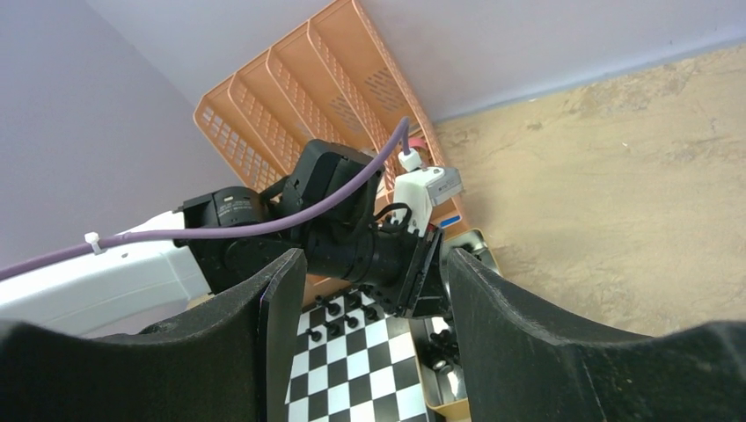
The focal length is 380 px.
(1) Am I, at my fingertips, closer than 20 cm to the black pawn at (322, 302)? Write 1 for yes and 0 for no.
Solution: 0
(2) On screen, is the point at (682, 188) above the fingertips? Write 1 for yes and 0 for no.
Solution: 1
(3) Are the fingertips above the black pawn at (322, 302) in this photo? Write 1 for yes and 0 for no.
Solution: 1
